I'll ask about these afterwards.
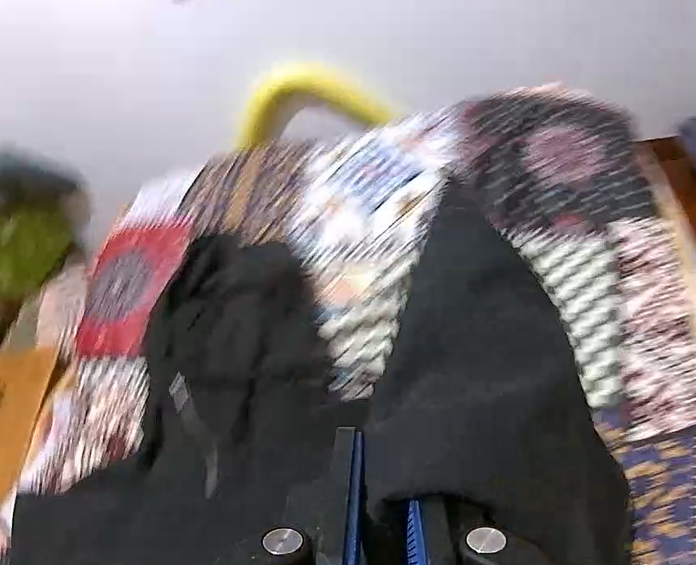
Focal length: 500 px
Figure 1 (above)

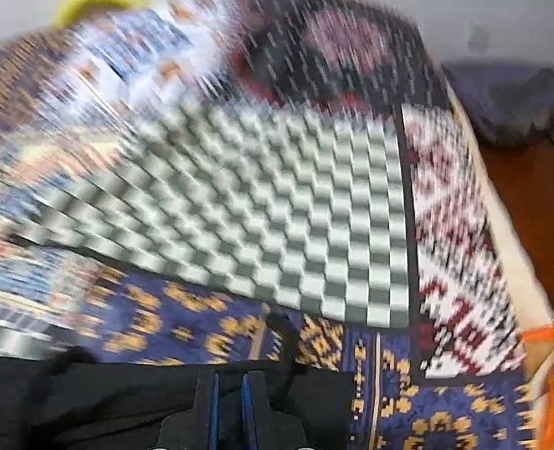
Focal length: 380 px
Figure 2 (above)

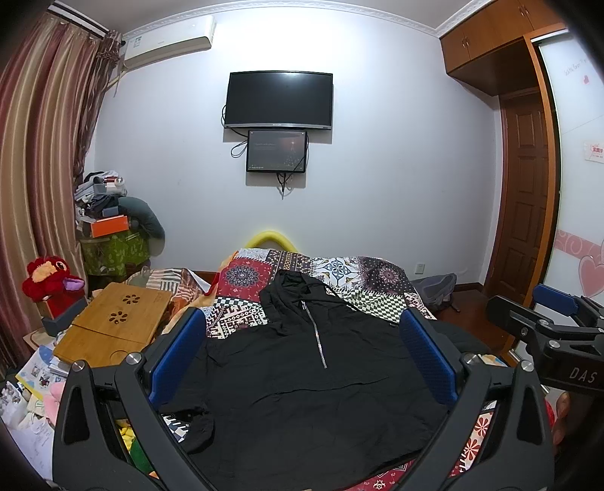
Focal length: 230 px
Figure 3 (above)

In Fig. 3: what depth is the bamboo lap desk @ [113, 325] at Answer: Roughly 512 millimetres.
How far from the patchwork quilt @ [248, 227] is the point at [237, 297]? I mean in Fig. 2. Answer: 59 millimetres or so.
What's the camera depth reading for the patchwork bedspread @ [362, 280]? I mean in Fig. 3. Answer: The patchwork bedspread @ [362, 280] sits about 809 millimetres away.
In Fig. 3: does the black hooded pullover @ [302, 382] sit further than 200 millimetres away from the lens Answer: Yes
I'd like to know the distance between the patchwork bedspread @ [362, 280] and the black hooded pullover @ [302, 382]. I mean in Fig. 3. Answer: My estimate is 509 millimetres.
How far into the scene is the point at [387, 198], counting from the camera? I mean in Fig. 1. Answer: The depth is 540 millimetres.
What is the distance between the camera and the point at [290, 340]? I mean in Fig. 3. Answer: Approximately 478 millimetres.
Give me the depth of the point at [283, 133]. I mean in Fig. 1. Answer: Roughly 1376 millimetres from the viewpoint.
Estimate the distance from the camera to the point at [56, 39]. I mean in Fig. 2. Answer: Its depth is about 400 millimetres.
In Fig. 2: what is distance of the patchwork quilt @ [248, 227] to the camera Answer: Depth: 256 millimetres.
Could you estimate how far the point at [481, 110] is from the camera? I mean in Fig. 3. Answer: Its depth is about 1397 millimetres.
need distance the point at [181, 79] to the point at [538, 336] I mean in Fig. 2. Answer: Estimated: 356 millimetres.
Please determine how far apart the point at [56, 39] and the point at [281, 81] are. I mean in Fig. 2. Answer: About 313 millimetres apart.
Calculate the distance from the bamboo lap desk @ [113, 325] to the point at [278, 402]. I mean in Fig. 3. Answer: About 593 millimetres.
